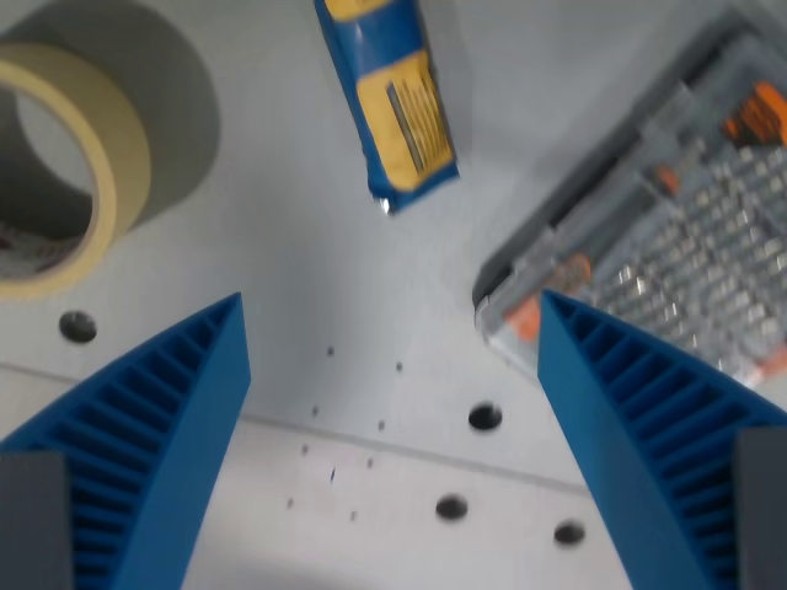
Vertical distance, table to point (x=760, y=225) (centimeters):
1.9
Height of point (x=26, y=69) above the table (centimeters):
4.8
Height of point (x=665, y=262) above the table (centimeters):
1.9
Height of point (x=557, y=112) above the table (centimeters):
0.0
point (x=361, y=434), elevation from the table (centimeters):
0.0
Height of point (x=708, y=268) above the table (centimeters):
2.0
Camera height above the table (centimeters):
33.4
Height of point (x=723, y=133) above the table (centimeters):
1.8
